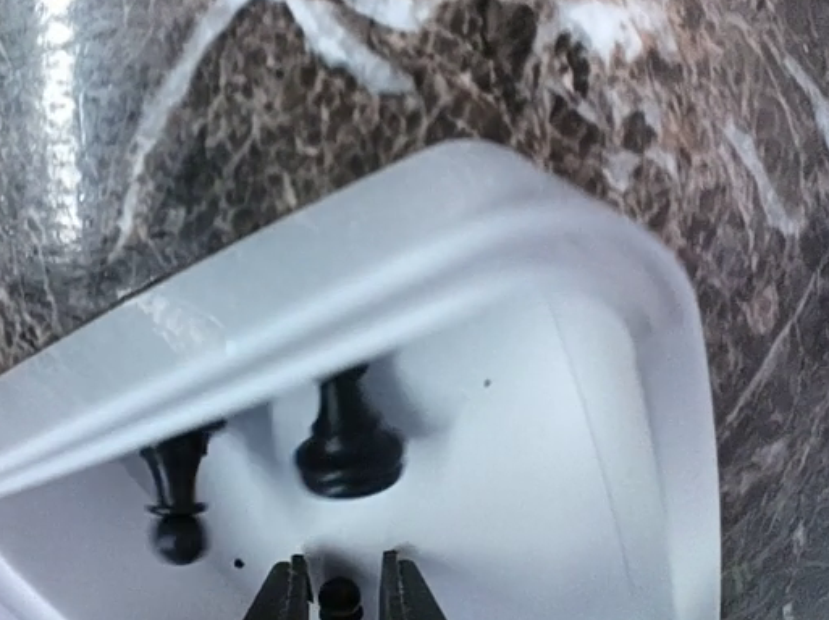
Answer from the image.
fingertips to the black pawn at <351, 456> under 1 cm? No.
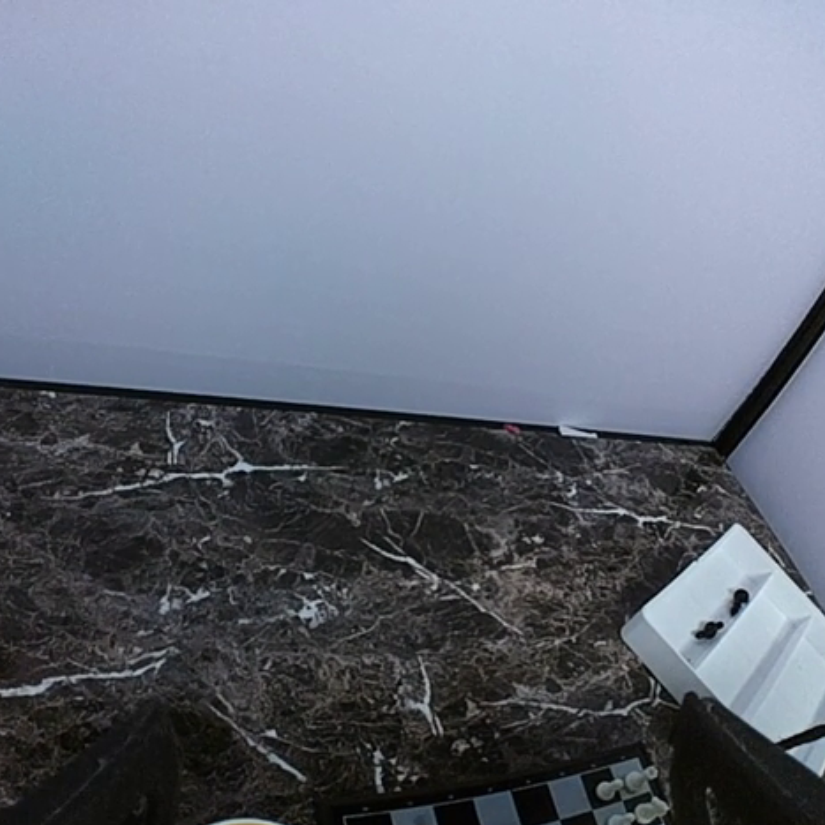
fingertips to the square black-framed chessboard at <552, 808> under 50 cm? Yes.
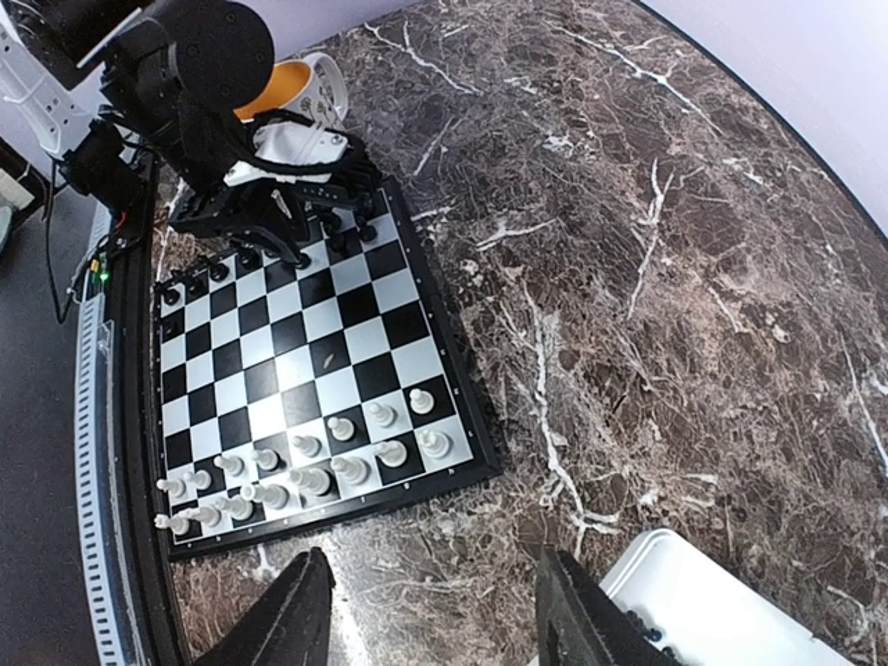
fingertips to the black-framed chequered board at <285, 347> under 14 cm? No.
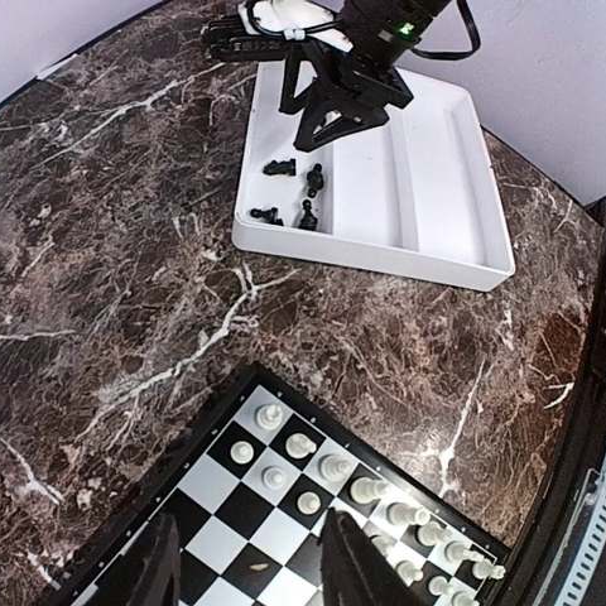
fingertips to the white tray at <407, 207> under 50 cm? Yes.
